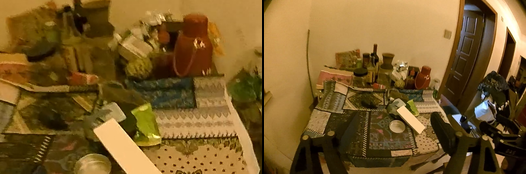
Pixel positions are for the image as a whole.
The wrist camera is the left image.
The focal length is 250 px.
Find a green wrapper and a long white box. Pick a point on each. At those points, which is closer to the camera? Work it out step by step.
Green wrapper: at (145, 126), depth ≈ 49.9 cm
Long white box: at (128, 155), depth ≈ 43.8 cm
Depths: 43.8 < 49.9
Closer to the camera: long white box
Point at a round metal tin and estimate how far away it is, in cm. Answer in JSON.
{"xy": [93, 168], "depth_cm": 46.0}
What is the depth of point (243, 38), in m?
0.917
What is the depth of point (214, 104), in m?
0.604
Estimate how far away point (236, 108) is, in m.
0.866
